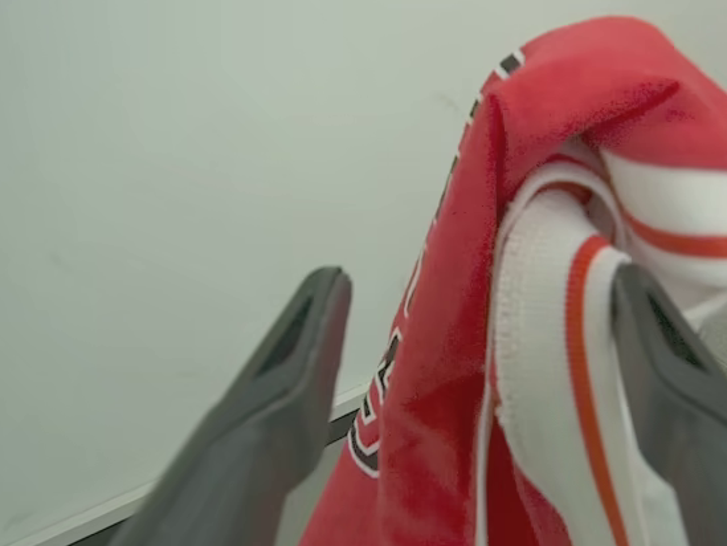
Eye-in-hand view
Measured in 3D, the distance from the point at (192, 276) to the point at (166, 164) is 12.5 centimetres.
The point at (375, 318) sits 82.0 centimetres from the camera.
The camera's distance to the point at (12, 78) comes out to 55.6 centimetres.
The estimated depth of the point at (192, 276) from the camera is 70.7 centimetres.
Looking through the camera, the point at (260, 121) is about 65.8 centimetres away.
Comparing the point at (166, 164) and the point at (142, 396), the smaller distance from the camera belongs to the point at (166, 164).
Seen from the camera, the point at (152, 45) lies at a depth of 58.6 centimetres.
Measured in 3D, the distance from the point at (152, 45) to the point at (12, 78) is 11.2 centimetres.
